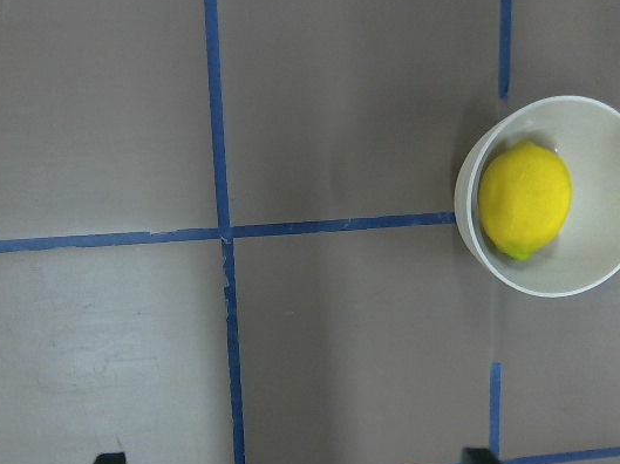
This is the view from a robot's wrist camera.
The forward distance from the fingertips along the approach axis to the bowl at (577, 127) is 286 millimetres.
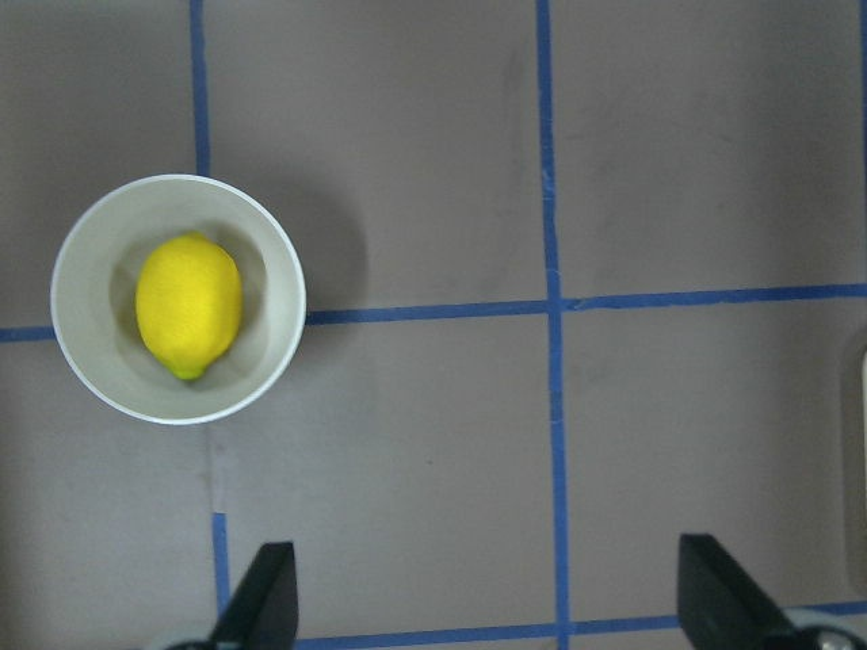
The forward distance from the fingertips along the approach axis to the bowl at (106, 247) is 247 millimetres.
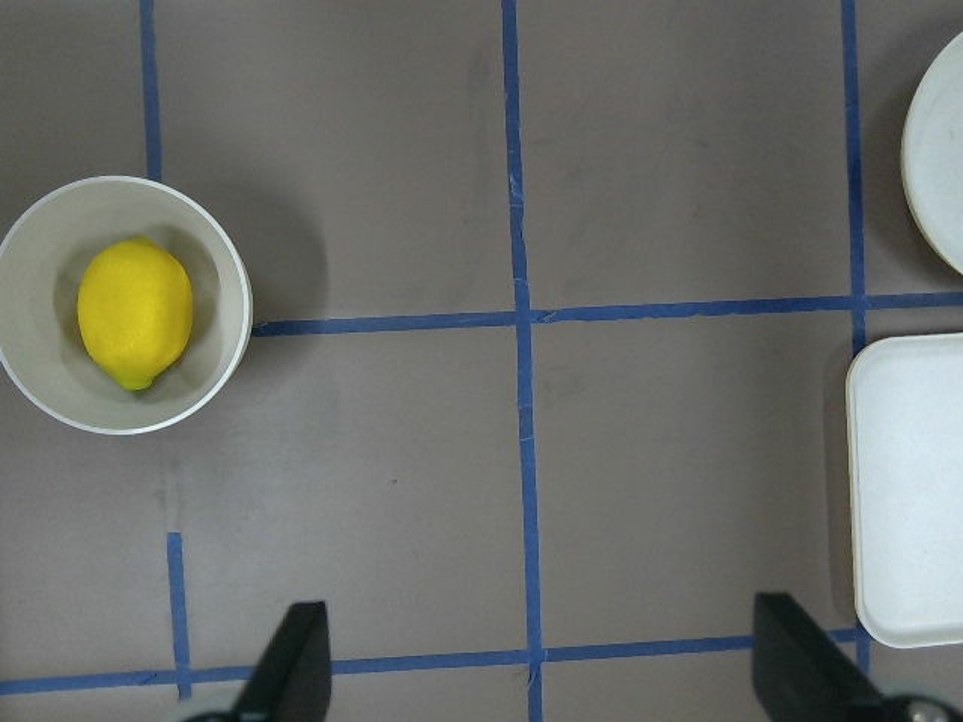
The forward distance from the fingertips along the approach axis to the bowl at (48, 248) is 278 millimetres.
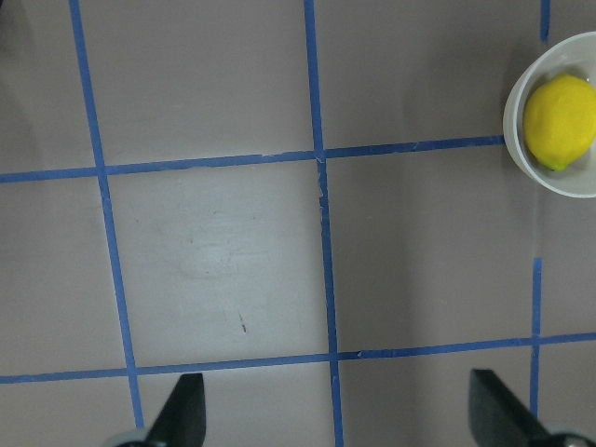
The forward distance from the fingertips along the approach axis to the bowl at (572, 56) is 280 millimetres.
